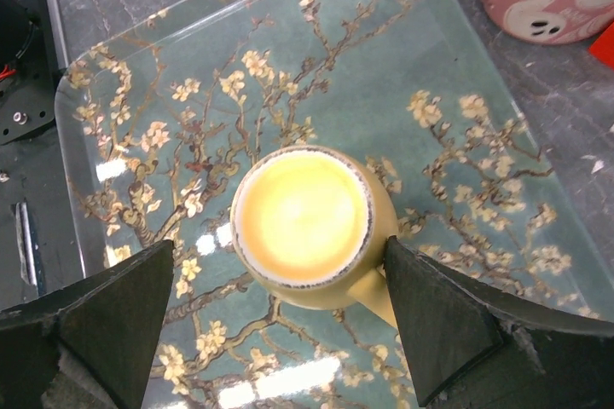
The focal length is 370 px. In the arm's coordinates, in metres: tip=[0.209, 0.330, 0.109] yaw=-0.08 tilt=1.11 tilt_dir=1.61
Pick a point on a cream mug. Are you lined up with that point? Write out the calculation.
Cream mug: pixel (312, 209)
Where the gripper would land if lowered vertically: (278, 247)
Offset right in the picture ≈ 0.015 m
Offset up in the picture ≈ 0.013 m
Picture right, in the arm's axes = (cos(yaw), sin(yaw)) = (cos(-0.08), sin(-0.08)) = (0.997, -0.080)
Picture up, in the arm's axes = (-sin(yaw), cos(yaw)) = (0.080, 0.997)
Move = offset right * picture right + offset up * picture up = 0.015 * (0.997, -0.080) + 0.013 * (0.080, 0.997) = (0.016, 0.012) m
Goal = tip + move = (0.209, 0.330) + (0.016, 0.012) = (0.225, 0.342) m
Distance to move = sqrt(0.016^2 + 0.012^2) = 0.02000 m
Lined up (within 0.02 m)? 0.02000 >= 0.02, so no
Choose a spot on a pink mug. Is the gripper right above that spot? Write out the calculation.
Pink mug: pixel (546, 21)
Where the gripper would land if lowered vertically: (278, 247)
Offset right in the picture ≈ 0.142 m
Offset up in the picture ≈ 0.134 m
Picture right, in the arm's axes = (cos(yaw), sin(yaw)) = (cos(-0.08), sin(-0.08)) = (0.997, -0.080)
Picture up, in the arm's axes = (-sin(yaw), cos(yaw)) = (0.080, 0.997)
Move = offset right * picture right + offset up * picture up = 0.142 * (0.997, -0.080) + 0.134 * (0.080, 0.997) = (0.152, 0.122) m
Goal = tip + move = (0.209, 0.330) + (0.152, 0.122) = (0.361, 0.452) m
Distance to move = sqrt(0.152^2 + 0.122^2) = 0.195 m
Lined up (within 0.02 m)? 0.195 >= 0.02, so no
